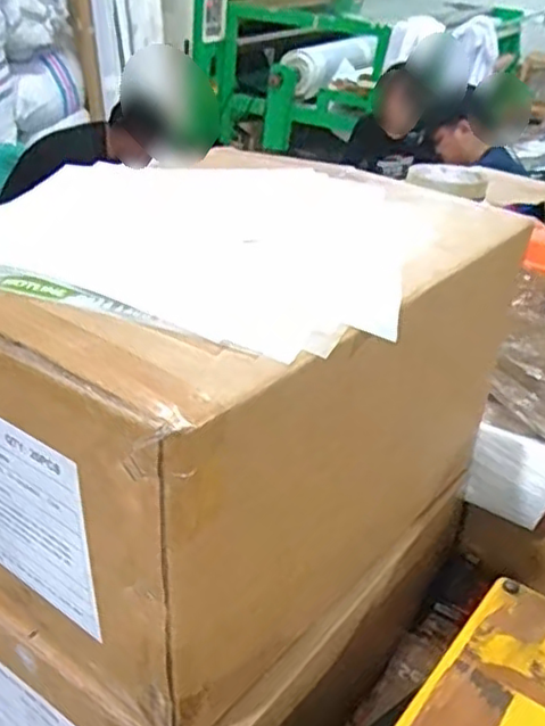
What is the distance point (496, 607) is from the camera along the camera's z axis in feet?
1.867

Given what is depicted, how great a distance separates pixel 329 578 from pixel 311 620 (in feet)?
0.114

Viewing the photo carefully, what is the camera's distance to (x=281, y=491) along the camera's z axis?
0.435 meters

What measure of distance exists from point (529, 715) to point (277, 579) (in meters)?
0.201

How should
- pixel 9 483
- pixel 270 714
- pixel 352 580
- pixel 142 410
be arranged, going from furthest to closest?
pixel 352 580
pixel 270 714
pixel 9 483
pixel 142 410

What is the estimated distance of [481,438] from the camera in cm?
74.5

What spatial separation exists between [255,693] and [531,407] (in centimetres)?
46.3

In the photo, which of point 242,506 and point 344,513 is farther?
point 344,513

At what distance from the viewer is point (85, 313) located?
1.365ft

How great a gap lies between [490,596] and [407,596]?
0.445ft

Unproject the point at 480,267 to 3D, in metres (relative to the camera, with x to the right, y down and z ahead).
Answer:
(0.153, -0.067, 0.556)

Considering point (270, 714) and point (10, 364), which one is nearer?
point (10, 364)

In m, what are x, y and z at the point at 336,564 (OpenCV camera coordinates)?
(0.049, 0.156, 0.543)

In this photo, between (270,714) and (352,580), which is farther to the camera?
(352,580)

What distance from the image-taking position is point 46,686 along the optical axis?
520 mm

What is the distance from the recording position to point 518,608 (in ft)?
1.873

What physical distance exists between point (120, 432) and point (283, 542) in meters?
0.163

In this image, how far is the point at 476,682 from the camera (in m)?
0.502

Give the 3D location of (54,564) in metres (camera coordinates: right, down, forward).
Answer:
(-0.141, 0.131, 0.446)

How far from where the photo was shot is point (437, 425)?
614 mm

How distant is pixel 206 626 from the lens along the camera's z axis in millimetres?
421

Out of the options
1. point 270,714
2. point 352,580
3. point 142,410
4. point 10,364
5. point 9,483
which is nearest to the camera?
point 142,410

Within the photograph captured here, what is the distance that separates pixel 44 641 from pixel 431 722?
289 millimetres
